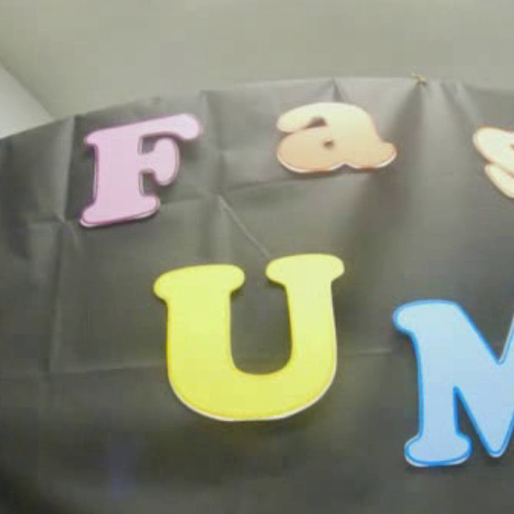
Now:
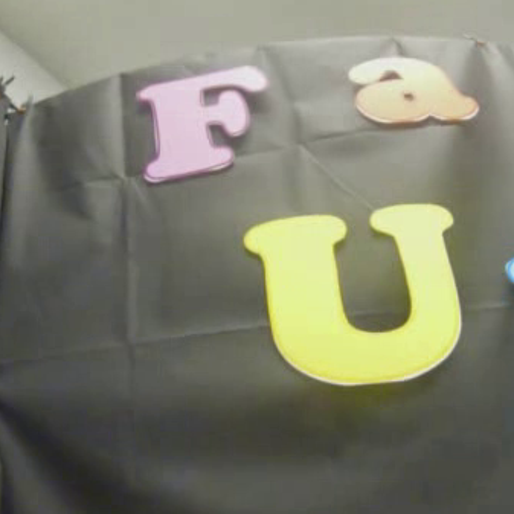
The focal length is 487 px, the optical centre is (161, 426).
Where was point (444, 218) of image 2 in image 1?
[336, 268]
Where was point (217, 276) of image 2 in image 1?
[130, 317]
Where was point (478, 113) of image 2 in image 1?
[395, 160]
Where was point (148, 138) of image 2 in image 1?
[88, 183]
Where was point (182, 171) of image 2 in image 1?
[111, 218]
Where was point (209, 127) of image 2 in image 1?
[142, 175]
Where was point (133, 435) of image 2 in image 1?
[47, 454]
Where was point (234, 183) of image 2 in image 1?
[156, 229]
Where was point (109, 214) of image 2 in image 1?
[46, 254]
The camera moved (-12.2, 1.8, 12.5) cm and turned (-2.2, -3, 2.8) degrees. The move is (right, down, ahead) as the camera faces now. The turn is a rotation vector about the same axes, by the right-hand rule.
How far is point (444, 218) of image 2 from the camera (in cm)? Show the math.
In image 1: (336, 268)
Lens distortion: too large to triangulate
Estimated depth ≈ 66.0 cm
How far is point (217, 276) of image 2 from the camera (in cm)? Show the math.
In image 1: (130, 317)
Lens distortion: too large to triangulate
Estimated depth ≈ 80.2 cm
